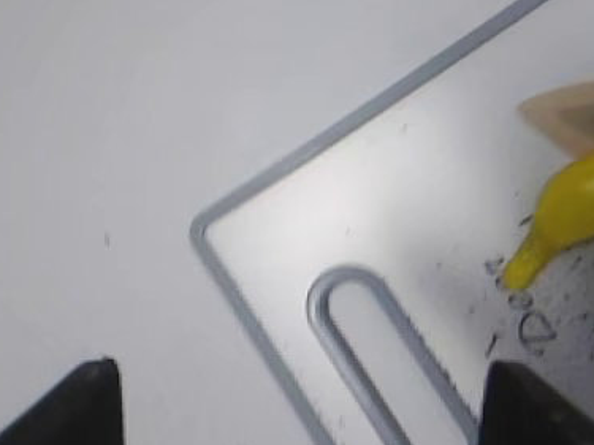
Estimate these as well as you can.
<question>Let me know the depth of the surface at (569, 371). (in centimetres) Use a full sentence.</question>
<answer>From where the picture was taken, the surface at (569, 371) is about 33.4 cm away.</answer>
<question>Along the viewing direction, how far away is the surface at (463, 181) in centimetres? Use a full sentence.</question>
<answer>The surface at (463, 181) lies at roughly 34.3 cm from the camera.</answer>
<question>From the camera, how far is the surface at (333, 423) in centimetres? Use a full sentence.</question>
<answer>The camera is separated from the surface at (333, 423) by 35.6 cm.</answer>
